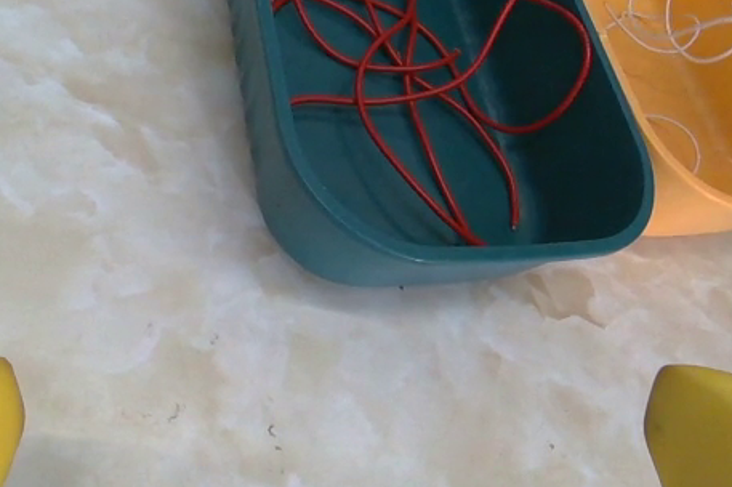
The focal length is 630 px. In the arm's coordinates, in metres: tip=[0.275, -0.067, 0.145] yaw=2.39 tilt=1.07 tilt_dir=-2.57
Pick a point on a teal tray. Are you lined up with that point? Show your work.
Teal tray: at (309, 239)
Spot straight below the gripper: (159, 477)
Error right in the picture ≈ 0.032 m
Error up in the picture ≈ 0.072 m
Picture right, in the arm's axes = (cos(yaw), sin(yaw)) = (cos(2.39), sin(2.39)) = (-0.731, 0.683)
Picture up, in the arm's axes = (-sin(yaw), cos(yaw)) = (-0.683, -0.731)
Move = error right × picture right + error up × picture up = 0.032 × (-0.731, 0.683) + 0.072 × (-0.683, -0.731) = (-0.073, -0.031) m
Goal = tip + move = (0.275, -0.067) + (-0.073, -0.031) = (0.202, -0.098) m
Length of the move = √((-0.073)² + (-0.031)²) = 0.079 m
Lined up (within 0.02 m)? 0.079 ≥ 0.02, so no
